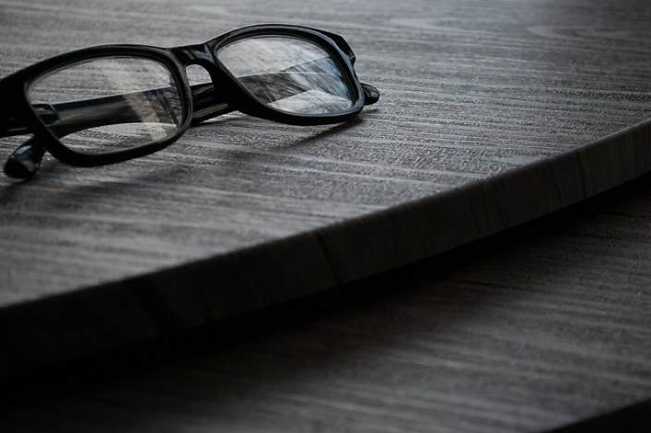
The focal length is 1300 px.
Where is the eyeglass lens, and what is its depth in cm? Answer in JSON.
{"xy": [109, 103], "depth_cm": 46.0}
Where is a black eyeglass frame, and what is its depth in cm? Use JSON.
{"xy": [213, 98], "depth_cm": 47.0}
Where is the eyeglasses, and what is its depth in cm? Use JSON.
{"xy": [163, 94], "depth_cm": 46.1}
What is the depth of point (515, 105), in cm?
49.0
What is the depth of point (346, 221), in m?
0.41
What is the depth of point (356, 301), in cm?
43.0
